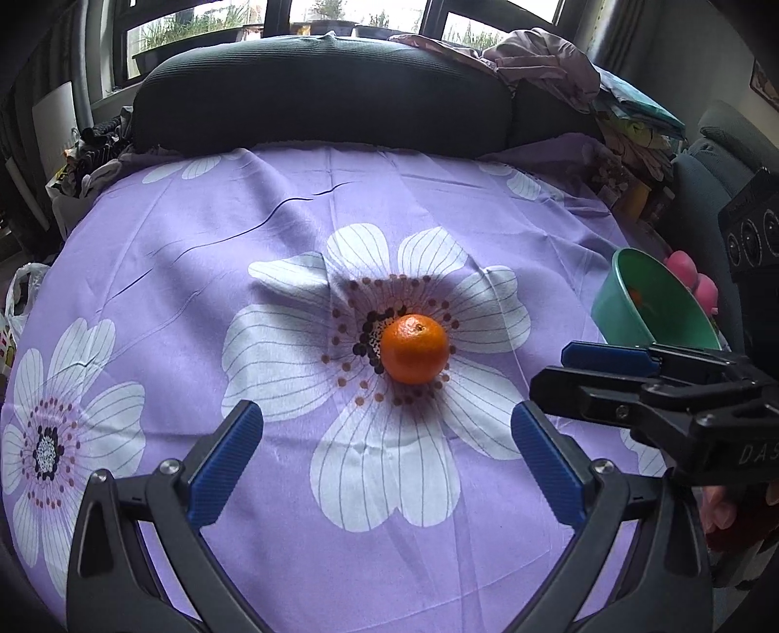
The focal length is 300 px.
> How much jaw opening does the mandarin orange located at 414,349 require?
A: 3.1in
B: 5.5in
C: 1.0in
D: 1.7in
D
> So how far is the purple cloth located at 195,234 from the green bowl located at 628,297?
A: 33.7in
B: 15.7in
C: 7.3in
B
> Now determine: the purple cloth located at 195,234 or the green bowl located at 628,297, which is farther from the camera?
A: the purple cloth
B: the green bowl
A
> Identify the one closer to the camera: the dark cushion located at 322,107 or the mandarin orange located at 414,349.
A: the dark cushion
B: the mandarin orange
B
